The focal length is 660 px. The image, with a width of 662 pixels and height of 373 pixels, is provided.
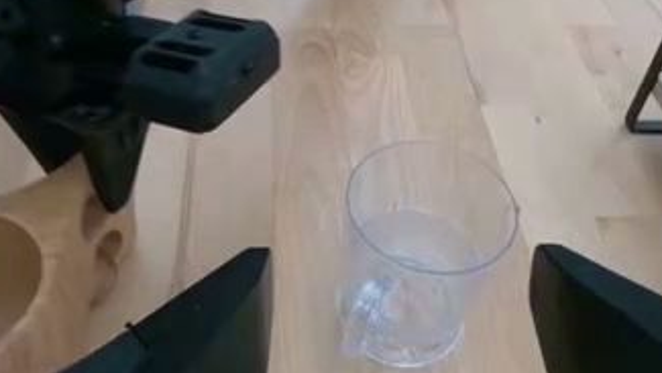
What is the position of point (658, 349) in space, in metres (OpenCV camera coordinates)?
(0.035, 0.017, 0.071)

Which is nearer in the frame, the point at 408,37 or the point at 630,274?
the point at 630,274

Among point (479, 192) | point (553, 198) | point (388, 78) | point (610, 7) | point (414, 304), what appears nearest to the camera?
point (414, 304)

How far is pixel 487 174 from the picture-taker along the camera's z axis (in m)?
0.291

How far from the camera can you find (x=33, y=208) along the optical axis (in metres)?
0.275

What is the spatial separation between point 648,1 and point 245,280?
0.569 meters

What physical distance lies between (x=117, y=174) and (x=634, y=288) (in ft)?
0.794

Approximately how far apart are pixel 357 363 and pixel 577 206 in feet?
0.557

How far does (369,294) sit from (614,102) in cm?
28.3

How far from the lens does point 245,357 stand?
8.6 centimetres

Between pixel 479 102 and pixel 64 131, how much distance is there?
274mm

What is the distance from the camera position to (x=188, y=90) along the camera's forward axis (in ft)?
0.700

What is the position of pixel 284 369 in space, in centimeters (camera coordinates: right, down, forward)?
(-2.2, 8.5, 30.8)

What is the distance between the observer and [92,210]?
0.300 metres

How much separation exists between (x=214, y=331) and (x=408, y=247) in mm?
239

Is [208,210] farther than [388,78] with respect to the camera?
No

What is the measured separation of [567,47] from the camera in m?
0.495

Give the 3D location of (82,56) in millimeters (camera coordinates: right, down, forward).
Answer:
(-94, -49, 247)

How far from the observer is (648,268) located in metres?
0.363

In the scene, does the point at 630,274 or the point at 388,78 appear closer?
the point at 630,274

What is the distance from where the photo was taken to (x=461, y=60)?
0.475 meters

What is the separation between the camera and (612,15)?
530mm

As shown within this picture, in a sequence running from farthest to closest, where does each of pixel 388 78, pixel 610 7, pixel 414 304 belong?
pixel 610 7 → pixel 388 78 → pixel 414 304
